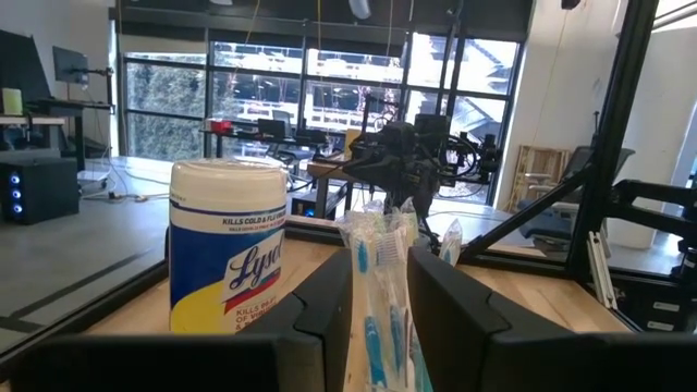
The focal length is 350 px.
the spot at x=178, y=86 camera depth - 4.91 m
the spot at x=570, y=131 camera depth - 3.93 m
the spot at x=257, y=308 camera depth - 0.33 m
the spot at x=111, y=187 camera depth - 4.04 m
